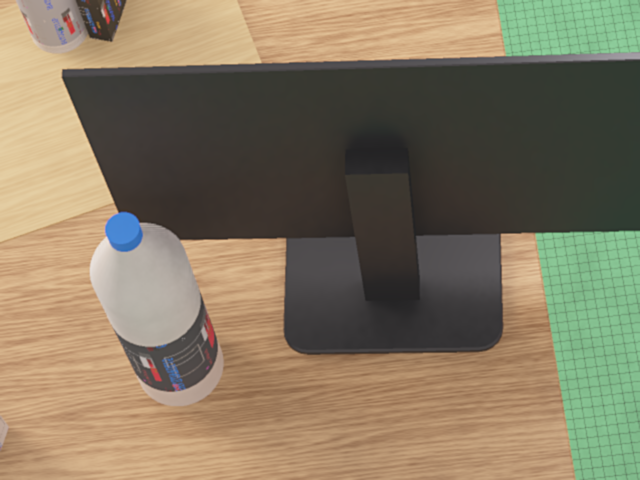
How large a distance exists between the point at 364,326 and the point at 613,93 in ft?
1.39

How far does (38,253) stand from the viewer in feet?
6.14

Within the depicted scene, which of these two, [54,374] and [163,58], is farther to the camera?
[163,58]

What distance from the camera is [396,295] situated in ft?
5.87

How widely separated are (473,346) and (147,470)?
34.3 cm

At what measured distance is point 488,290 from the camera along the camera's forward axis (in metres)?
1.80

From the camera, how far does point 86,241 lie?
73.70 inches

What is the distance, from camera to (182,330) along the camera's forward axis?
163.8 centimetres

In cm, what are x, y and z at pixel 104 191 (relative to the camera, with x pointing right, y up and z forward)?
(-22.8, 5.1, 189.3)

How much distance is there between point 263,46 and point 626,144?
534mm

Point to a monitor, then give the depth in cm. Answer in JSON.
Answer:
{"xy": [375, 176], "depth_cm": 156.3}

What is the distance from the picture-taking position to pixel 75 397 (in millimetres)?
1796

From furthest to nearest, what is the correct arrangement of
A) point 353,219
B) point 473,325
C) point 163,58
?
point 163,58, point 473,325, point 353,219

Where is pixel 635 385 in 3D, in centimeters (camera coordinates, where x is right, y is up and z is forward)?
(44.0, -20.3, 250.0)

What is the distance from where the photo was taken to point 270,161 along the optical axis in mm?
1598

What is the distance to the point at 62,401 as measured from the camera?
1.79 m

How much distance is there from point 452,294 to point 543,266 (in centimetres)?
81.7
